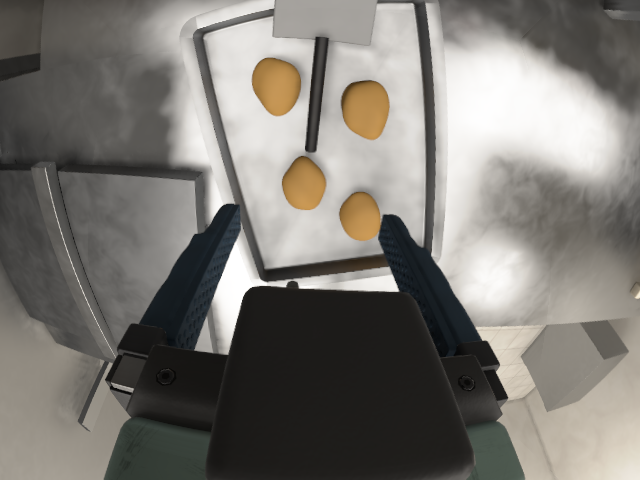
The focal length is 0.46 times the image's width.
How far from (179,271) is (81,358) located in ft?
4.62

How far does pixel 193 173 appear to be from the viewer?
44.5 centimetres

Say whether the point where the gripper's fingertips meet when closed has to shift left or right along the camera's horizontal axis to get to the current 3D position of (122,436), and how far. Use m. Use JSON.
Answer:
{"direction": "left", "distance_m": 0.032}

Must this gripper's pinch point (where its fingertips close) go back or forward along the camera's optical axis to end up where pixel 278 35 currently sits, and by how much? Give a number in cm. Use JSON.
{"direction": "forward", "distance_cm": 14.7}

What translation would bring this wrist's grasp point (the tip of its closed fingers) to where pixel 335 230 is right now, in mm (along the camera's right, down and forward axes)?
(32, -6, 352)

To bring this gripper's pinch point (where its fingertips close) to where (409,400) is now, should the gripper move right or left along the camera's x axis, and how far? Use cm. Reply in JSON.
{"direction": "right", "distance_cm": 1.6}

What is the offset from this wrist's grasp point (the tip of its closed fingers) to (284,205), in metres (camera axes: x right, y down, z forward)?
(-0.055, -0.048, 0.324)

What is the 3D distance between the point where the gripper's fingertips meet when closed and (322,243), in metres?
0.37

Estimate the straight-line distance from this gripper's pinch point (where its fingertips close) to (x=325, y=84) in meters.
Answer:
0.31

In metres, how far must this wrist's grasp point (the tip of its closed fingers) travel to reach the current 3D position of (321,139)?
0.30

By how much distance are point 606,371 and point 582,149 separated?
110.89 inches

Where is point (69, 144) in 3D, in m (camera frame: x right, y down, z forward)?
(-0.486, -0.185, 0.406)

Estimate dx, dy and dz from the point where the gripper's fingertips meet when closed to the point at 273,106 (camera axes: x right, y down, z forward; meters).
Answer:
(-0.059, -0.175, 0.210)

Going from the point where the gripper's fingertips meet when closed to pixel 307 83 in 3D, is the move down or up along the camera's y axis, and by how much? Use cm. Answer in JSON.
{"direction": "up", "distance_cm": 21.5}

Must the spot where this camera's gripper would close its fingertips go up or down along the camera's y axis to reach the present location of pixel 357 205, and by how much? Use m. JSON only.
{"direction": "up", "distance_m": 0.044}

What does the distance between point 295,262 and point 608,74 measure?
0.78 meters

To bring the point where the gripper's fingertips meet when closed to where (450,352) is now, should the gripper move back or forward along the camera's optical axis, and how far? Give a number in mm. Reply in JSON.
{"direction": "back", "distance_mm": 88}

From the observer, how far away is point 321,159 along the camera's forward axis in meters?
0.45

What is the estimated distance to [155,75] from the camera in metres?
0.36

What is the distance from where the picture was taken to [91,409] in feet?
2.84
